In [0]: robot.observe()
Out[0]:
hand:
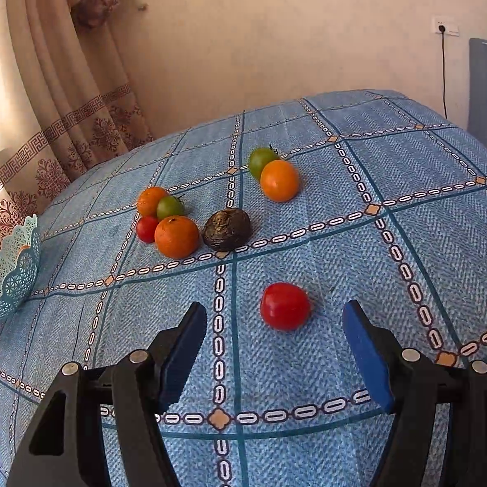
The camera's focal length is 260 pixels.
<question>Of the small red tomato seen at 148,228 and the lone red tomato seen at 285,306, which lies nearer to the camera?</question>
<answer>From the camera's viewpoint, the closer of the small red tomato seen at 148,228 and the lone red tomato seen at 285,306 is the lone red tomato.</answer>
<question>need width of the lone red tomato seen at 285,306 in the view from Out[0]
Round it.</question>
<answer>To grasp the lone red tomato seen at 285,306 in the view from Out[0], the gripper must open about 3 cm.</answer>
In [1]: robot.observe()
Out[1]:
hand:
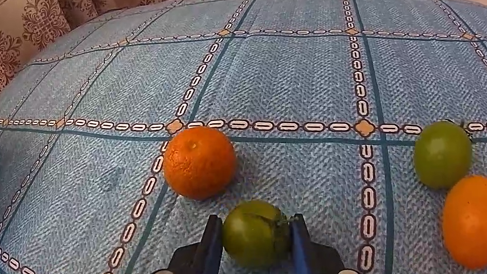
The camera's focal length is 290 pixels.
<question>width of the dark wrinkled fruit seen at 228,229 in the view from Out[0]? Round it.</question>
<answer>A grasp on the dark wrinkled fruit seen at 228,229 in the view from Out[0] requires a jaw opening of about 4 cm.</answer>
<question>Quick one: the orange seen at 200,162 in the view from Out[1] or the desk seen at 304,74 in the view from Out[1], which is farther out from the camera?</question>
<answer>Between the desk seen at 304,74 in the view from Out[1] and the orange seen at 200,162 in the view from Out[1], the object deeper in the scene is the desk.</answer>
